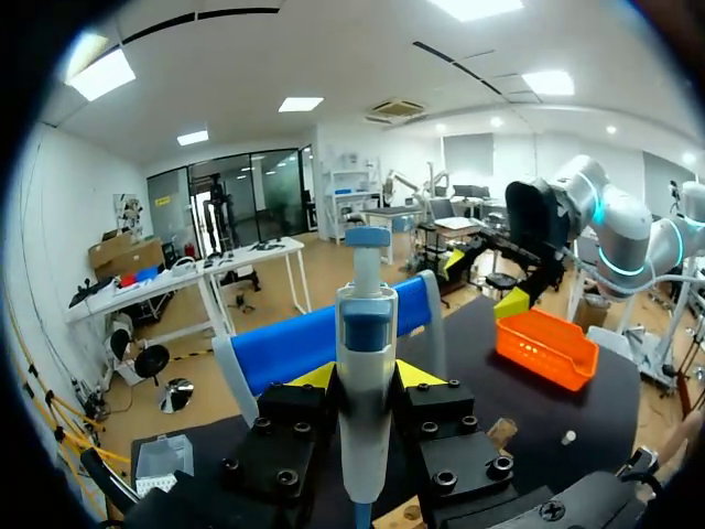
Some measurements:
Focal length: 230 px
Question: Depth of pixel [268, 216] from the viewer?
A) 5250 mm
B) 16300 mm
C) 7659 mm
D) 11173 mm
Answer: A)

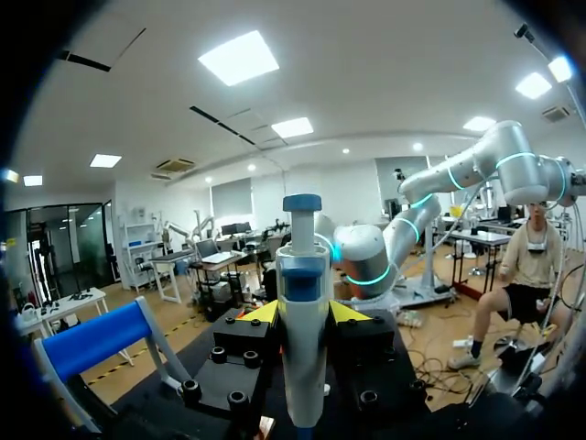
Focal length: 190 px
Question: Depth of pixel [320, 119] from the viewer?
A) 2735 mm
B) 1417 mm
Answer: A)

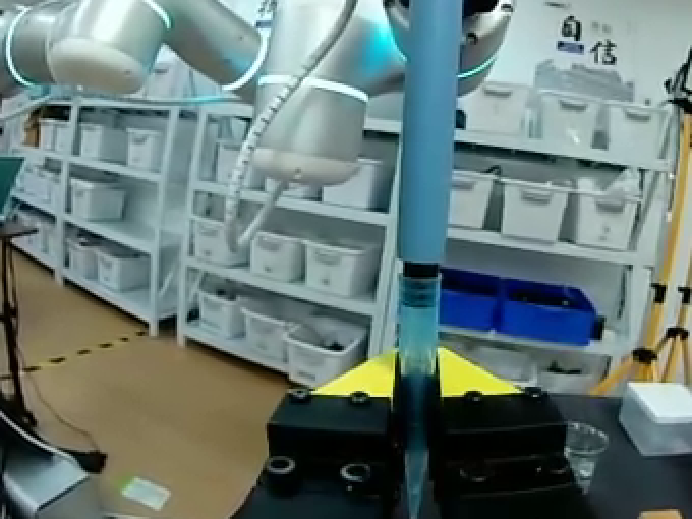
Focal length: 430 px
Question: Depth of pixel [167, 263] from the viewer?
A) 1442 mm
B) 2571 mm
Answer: B)

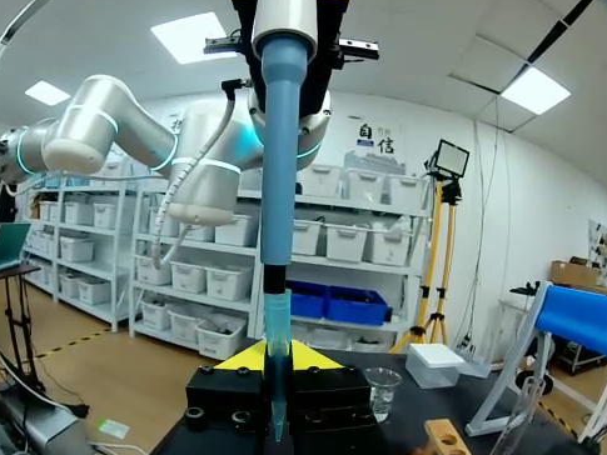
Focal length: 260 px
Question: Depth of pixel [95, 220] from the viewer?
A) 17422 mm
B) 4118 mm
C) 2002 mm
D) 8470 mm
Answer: C)

